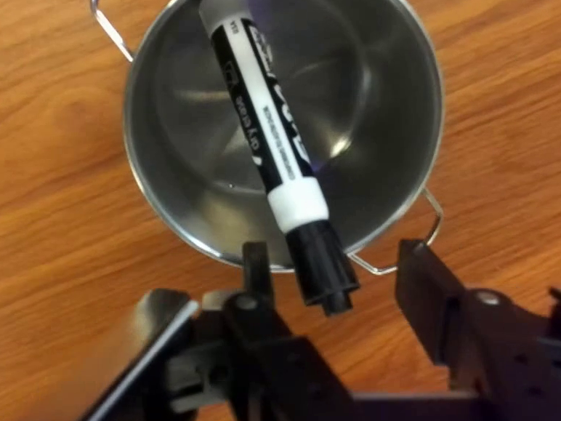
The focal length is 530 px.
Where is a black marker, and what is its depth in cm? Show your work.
Position in the image: (264, 107)
Edges: (253, 159), (301, 141)
Apparent span = sqrt((301 - 253)^2 + (159 - 141)^2) = 51 px
Real span ≈ 1.6 cm
Depth = focal length * real span / apparent span = 530 * 1.6 / 51 = 16.6 cm
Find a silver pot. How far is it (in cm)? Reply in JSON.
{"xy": [401, 81], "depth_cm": 18.2}
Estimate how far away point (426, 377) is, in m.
0.279
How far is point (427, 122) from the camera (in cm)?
16.3
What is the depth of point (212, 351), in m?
0.115
